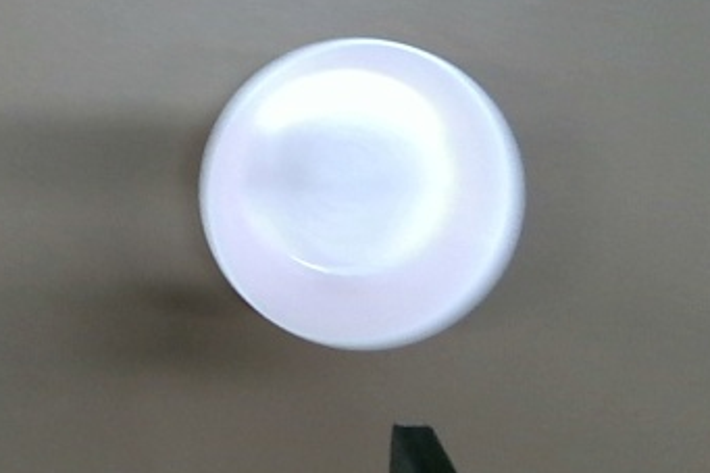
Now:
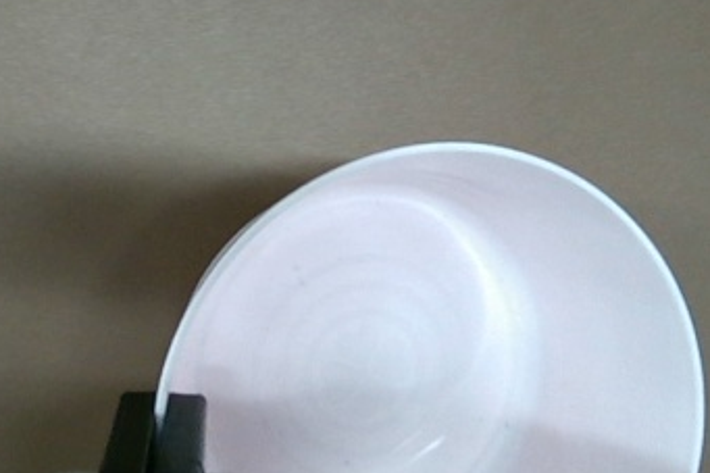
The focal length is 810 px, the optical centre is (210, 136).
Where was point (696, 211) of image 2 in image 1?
[664, 1]
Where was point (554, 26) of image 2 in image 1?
out of view
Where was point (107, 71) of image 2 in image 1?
out of view
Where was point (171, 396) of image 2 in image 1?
on the gripper
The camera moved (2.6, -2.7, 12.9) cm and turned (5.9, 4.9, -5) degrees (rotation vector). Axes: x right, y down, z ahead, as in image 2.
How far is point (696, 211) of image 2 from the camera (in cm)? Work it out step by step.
Match in image 1: (664, 1)
Lens distortion: small
Without the rotation = (664, 1) rotated by (-5.9, -4.9, 5) degrees = (579, 124)
Parallax in x = 579 - 696 = -117 px
Pixels from centre = 579 - 210 = 369 px
Depth = (focal length · move right - pixels from centre · move ahead) / parallax = (810 · 2.6 - 369 · 12.9) / (-117) = (2106 - 4760.1) / (-117) = -2654.1 / (-117) = 22.7 cm
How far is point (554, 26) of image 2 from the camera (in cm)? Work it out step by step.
Match in image 1: out of view, so can't triangulate
Depth ≈ 22.6 cm
